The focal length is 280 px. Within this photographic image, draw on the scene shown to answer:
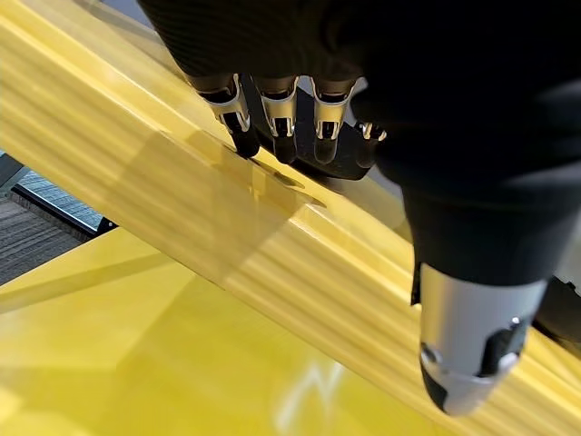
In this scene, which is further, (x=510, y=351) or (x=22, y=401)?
(x=22, y=401)

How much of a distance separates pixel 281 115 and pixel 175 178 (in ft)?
0.211

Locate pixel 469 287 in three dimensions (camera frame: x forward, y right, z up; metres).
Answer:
(0.063, 0.038, -0.012)

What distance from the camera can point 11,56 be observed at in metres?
0.110

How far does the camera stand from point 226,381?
14.40 inches

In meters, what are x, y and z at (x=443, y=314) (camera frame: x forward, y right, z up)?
(0.070, 0.036, -0.020)

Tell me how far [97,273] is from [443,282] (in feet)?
1.372

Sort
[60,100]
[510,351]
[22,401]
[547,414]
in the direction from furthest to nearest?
[22,401] > [547,414] > [60,100] > [510,351]

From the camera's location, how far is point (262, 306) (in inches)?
5.31

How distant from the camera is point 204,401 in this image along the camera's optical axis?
33.1 cm

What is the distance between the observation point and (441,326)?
0.232 feet

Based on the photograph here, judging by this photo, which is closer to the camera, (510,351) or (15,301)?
(510,351)

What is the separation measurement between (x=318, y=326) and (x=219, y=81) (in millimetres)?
113

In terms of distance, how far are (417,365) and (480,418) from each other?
0.169ft

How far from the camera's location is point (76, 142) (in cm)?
11.8

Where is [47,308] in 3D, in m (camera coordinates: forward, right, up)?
(0.299, -0.262, -0.078)

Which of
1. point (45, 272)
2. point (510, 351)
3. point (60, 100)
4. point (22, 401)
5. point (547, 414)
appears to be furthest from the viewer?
point (45, 272)

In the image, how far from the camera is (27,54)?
4.32 inches

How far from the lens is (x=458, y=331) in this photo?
0.068 m

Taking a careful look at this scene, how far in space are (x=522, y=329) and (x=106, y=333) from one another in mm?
376

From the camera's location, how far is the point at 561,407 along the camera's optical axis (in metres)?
0.144

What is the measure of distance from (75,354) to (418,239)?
351mm

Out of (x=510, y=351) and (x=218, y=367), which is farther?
(x=218, y=367)
